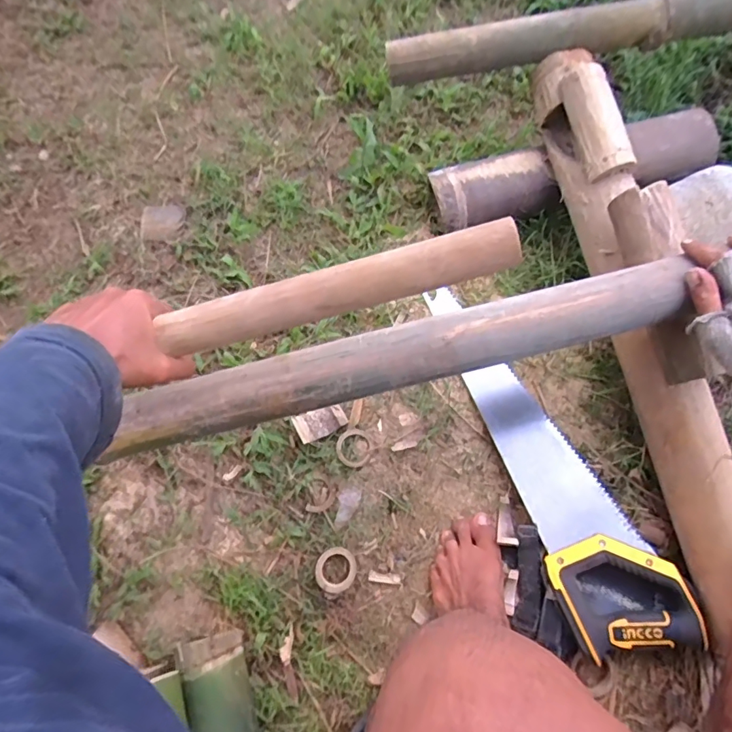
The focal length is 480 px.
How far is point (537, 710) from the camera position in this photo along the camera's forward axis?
0.15m

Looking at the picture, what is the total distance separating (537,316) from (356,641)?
46.8 cm

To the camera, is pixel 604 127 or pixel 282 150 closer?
pixel 604 127

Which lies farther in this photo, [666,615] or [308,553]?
[308,553]

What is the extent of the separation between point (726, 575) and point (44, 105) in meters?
1.33

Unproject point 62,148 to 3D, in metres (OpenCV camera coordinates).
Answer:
(-0.537, -0.389, 0.907)

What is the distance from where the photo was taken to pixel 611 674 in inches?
22.09

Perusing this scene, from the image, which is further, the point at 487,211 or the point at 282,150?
the point at 282,150

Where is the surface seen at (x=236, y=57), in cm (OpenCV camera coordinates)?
(-24.3, -59.0, 94.0)

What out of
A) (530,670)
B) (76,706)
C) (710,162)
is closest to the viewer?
(530,670)

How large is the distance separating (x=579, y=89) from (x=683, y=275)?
0.32 m

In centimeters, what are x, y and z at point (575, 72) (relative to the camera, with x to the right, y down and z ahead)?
(28.0, -38.9, 61.3)

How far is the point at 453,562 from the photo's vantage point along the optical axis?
0.60m

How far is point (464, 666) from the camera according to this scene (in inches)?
6.69

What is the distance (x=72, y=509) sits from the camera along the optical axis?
31.7 centimetres

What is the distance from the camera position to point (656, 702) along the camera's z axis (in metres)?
0.55

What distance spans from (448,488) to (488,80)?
2.401ft

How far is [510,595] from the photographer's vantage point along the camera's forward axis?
59.0 cm

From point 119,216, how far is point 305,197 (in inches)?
12.40

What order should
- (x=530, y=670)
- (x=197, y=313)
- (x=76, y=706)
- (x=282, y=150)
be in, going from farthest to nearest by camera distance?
(x=282, y=150) → (x=197, y=313) → (x=76, y=706) → (x=530, y=670)

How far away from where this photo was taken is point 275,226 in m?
0.82

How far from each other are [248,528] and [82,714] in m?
0.50

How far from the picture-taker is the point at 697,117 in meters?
0.69
